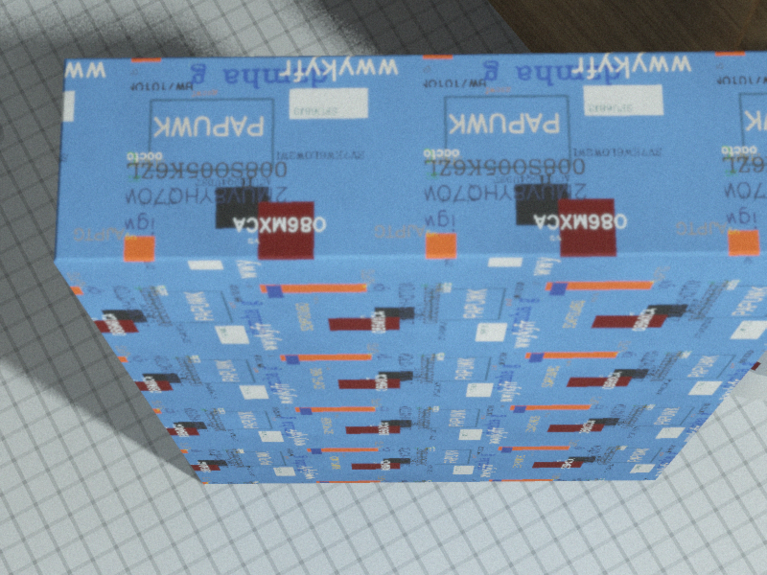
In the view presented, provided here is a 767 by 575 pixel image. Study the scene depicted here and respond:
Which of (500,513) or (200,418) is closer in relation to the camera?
(200,418)

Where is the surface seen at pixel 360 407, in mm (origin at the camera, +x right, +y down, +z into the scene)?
(-8, 39, 545)

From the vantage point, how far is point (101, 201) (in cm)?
39.3

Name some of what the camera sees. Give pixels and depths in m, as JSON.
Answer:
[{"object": "box", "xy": [422, 256], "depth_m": 0.388}]

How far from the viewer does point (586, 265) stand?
0.395 metres

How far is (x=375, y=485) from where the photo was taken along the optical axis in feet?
2.243

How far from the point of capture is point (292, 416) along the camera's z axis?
1.827ft

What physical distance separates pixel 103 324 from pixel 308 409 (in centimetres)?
11.9

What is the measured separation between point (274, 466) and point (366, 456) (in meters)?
0.040

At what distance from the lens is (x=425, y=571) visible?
2.210ft

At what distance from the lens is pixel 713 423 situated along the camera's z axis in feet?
2.262

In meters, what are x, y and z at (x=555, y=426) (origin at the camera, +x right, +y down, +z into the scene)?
(0.060, 0.048, 0.577)

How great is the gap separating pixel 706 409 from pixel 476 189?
0.191 m

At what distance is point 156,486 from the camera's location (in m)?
0.685

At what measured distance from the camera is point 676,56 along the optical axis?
0.401m

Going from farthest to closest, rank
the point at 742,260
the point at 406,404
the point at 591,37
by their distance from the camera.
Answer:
1. the point at 591,37
2. the point at 406,404
3. the point at 742,260

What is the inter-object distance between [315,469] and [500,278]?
264 millimetres

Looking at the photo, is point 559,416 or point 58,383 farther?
point 58,383
